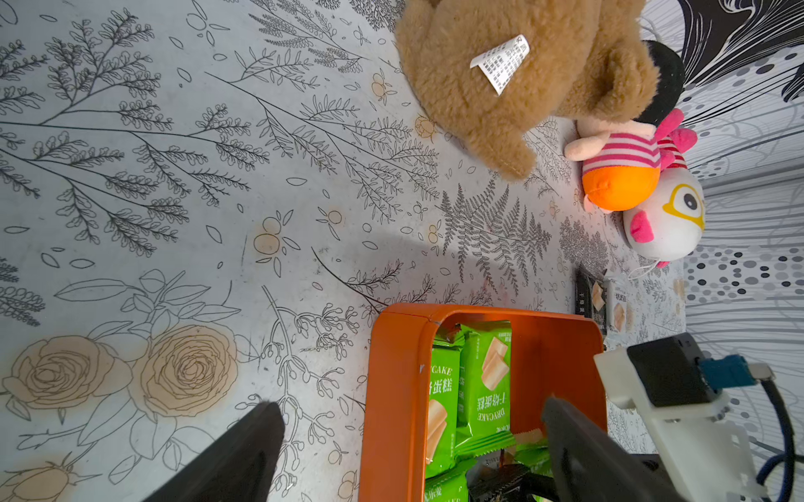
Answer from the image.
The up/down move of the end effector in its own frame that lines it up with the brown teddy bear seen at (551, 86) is 3.7 in up.
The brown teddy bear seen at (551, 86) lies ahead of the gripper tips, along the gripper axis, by 5.3 in.
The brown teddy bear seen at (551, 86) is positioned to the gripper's right.
